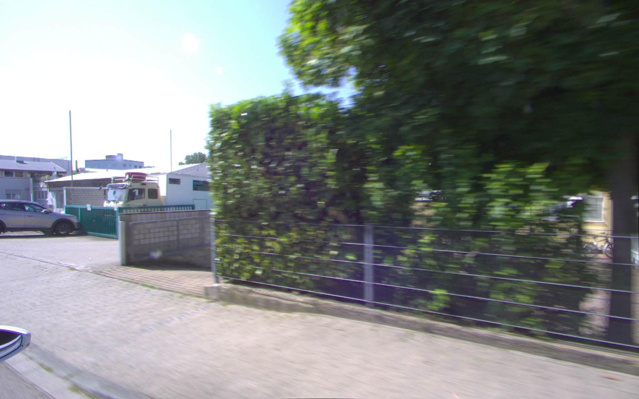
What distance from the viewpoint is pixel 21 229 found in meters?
15.2

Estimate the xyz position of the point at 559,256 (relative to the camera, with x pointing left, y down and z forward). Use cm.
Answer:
(-243, 50, 332)

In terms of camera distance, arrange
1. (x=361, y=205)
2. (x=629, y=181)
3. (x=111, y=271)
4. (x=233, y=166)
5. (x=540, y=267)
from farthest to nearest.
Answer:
(x=111, y=271)
(x=233, y=166)
(x=361, y=205)
(x=629, y=181)
(x=540, y=267)

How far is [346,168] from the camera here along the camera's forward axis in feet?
12.3

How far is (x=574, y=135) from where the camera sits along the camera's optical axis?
117 inches

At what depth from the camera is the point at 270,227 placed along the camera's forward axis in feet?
14.1

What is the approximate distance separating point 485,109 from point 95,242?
15.4 metres

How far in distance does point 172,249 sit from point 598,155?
352 inches

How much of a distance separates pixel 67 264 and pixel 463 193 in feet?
29.1

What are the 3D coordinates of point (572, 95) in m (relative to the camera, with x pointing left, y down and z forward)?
(-2.07, -0.87, 2.68)

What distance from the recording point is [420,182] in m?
3.79

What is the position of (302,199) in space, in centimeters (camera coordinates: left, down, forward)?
(21, -7, 393)

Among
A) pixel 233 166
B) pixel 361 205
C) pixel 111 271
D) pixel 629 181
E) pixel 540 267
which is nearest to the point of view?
pixel 540 267

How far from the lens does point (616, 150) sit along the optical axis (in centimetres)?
292

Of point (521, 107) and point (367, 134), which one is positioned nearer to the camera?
point (521, 107)

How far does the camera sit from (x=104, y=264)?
26.9 feet

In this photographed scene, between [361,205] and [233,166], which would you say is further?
[233,166]

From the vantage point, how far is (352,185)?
388cm

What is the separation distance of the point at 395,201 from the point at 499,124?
1242 mm

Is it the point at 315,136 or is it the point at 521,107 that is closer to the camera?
the point at 521,107

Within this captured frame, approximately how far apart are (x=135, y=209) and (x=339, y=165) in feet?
52.6

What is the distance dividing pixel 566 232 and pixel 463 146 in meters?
1.13

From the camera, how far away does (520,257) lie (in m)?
2.94
